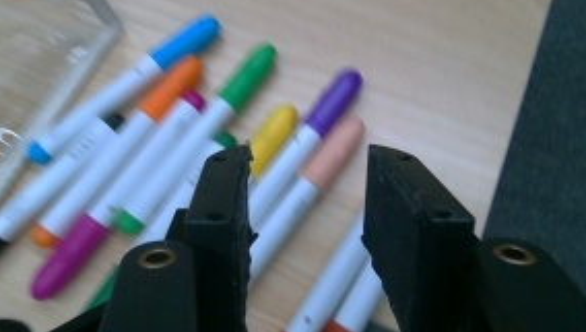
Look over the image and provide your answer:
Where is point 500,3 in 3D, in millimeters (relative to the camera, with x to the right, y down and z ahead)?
(135, -107, 296)

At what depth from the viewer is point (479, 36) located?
0.943 feet

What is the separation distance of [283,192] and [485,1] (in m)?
0.19

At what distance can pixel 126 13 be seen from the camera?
0.956ft

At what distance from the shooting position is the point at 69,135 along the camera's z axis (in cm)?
24.7

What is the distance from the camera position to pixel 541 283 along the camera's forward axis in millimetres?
65

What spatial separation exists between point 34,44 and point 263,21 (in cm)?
15.1

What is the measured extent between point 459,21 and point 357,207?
5.61 inches

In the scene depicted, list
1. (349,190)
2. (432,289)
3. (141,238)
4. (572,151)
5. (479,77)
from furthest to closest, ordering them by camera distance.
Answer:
(572,151) → (479,77) → (349,190) → (141,238) → (432,289)

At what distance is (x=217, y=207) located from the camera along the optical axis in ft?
0.25

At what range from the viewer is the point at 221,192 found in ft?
0.27

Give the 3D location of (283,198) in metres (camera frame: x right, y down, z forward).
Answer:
(-0.005, 0.017, 0.237)

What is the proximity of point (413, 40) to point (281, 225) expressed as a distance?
0.487ft

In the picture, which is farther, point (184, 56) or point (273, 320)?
point (184, 56)

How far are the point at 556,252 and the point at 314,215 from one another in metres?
0.85

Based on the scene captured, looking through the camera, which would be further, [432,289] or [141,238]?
[141,238]

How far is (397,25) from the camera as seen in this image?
29.0 cm

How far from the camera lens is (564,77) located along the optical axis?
41.45 inches

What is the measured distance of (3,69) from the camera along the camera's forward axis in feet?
0.90

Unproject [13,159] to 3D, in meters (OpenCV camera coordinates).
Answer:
(-0.161, -0.003, 0.248)

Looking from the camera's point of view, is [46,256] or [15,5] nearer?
[46,256]

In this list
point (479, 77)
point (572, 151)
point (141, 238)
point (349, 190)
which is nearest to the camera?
point (141, 238)

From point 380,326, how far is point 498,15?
20.9cm
